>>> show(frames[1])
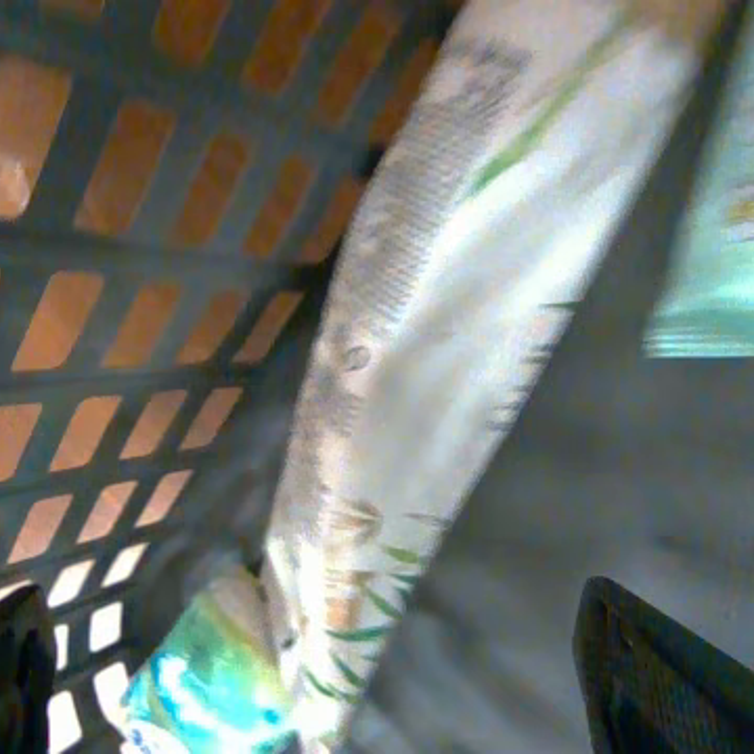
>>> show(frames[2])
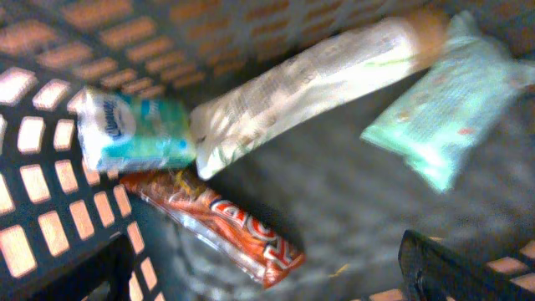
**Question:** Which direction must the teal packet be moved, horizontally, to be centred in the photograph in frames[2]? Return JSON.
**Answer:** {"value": "left"}

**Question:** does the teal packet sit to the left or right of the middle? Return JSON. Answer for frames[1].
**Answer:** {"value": "left"}

